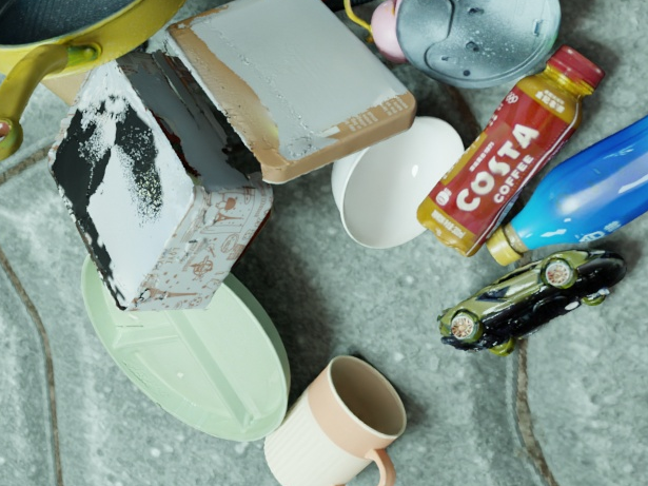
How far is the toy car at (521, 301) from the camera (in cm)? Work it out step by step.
Endpoints: (449, 344), (617, 252)
True size ≈ 15.3 cm
Size in pixels = √((617 − 449)² + (344 − 252)²) = 192 px
Focal length ≈ 970 px
Depth = focal length × true size / size in pixels = 970 × 15.3 / 192 = 77.3 cm
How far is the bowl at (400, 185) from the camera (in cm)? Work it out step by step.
Endpoints: (340, 219), (464, 151)
True size ≈ 11.5 cm
Size in pixels = √((464 − 340)² + (219 − 151)²) = 141 px
Depth = focal length × true size / size in pixels = 970 × 11.5 / 141 = 79.1 cm
